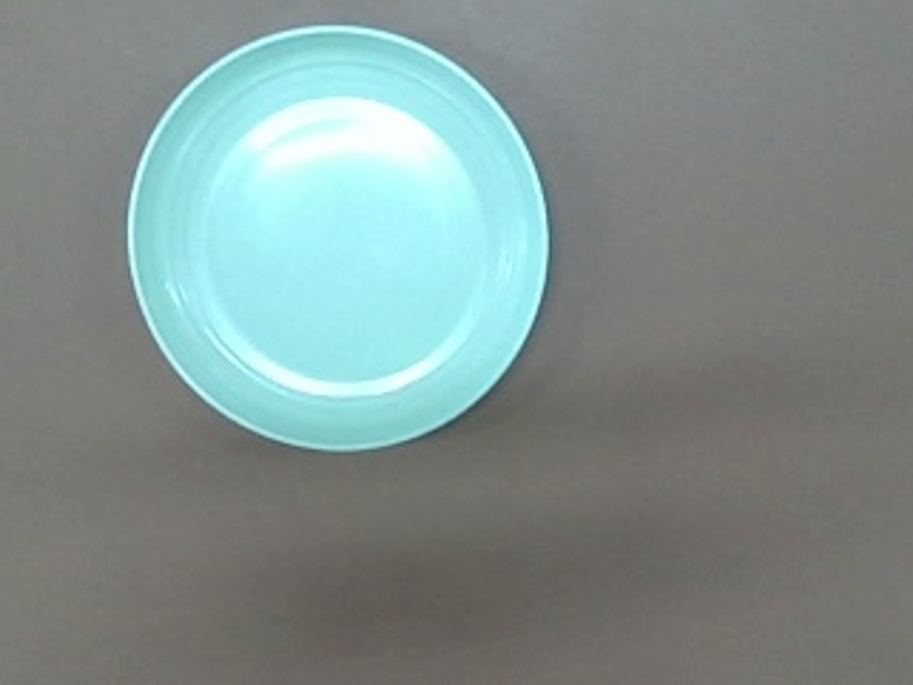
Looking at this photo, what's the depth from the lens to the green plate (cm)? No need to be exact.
roughly 53cm

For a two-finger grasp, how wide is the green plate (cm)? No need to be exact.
roughly 20cm

